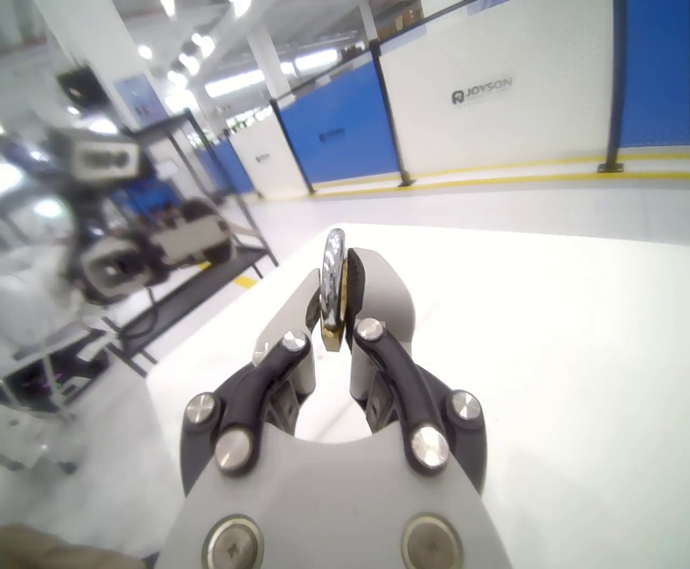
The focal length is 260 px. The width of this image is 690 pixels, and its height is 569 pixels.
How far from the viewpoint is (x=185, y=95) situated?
405.6 cm

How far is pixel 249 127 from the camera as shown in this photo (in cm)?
320.8

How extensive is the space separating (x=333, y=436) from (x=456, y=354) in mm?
172

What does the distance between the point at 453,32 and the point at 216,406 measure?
2.287 meters

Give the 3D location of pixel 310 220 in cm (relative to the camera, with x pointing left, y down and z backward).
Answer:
(30.8, -52.1, -266.0)

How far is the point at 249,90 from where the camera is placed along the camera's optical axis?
14.382ft

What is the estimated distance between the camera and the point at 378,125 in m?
2.288

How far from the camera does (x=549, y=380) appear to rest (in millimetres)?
249

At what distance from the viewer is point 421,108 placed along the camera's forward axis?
78.19 inches

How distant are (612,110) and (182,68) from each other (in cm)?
533.1

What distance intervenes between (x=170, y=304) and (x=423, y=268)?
126.6 cm

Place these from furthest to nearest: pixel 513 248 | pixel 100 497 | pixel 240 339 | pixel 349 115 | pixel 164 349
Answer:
pixel 349 115 > pixel 164 349 > pixel 100 497 > pixel 240 339 > pixel 513 248

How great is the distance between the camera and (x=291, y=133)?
2992mm

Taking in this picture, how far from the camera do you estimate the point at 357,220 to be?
2.257 meters

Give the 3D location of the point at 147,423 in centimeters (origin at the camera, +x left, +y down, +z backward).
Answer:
(106.1, 83.9, -135.5)

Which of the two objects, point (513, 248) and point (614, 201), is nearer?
point (513, 248)

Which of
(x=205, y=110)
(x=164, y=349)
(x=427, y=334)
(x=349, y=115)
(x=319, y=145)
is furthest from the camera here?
(x=205, y=110)

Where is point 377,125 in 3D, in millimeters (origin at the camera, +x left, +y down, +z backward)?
(-324, -1300, -2294)

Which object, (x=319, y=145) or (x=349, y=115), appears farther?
(x=319, y=145)

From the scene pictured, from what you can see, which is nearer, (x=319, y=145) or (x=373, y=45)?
(x=373, y=45)

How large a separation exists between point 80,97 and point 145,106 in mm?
647

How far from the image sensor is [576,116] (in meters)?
1.455

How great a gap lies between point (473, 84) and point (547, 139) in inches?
24.02
